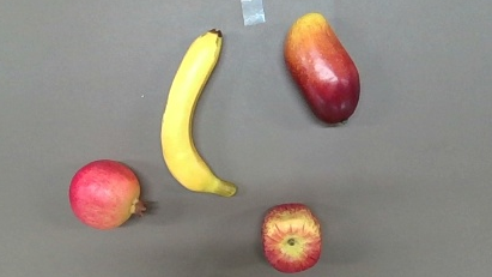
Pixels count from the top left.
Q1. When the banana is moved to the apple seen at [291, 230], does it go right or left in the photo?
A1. right

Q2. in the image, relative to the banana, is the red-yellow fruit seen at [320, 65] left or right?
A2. right

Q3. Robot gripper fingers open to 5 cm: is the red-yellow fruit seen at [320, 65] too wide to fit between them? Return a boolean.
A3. true

